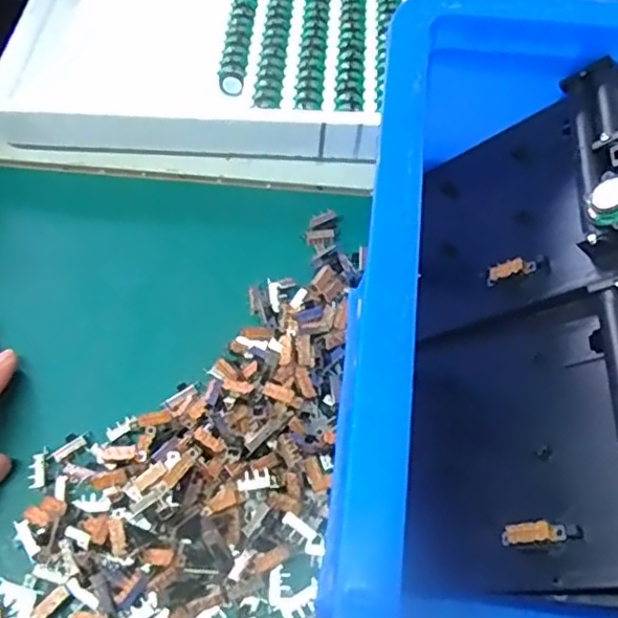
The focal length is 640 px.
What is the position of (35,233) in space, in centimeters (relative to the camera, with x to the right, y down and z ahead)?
(-16.5, -4.6, 38.3)

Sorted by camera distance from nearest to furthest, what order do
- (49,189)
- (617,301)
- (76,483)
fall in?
(617,301) → (76,483) → (49,189)

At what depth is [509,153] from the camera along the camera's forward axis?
32.7 centimetres

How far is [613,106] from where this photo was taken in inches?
11.03

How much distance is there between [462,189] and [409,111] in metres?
0.104

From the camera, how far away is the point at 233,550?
284 millimetres

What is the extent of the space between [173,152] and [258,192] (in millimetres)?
60

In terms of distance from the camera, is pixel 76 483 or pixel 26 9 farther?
pixel 26 9

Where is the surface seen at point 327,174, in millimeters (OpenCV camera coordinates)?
(11, -84, 400)

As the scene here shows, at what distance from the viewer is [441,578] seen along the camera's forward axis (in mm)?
256

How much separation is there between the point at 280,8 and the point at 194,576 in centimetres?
36.2

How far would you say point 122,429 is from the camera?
317 mm

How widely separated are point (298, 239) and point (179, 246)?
70mm

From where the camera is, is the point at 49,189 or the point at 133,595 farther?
the point at 49,189

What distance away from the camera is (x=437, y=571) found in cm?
25.9

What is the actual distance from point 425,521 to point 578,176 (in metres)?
0.160

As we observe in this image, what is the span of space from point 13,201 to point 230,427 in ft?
0.684

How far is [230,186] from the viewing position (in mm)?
400

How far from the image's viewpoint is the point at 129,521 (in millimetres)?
287

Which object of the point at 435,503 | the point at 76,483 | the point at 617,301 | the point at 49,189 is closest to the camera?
the point at 617,301

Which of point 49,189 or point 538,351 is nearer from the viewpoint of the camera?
point 538,351

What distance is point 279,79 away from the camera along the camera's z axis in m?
0.404

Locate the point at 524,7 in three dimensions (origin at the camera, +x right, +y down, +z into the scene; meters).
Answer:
(0.096, -0.135, 0.284)
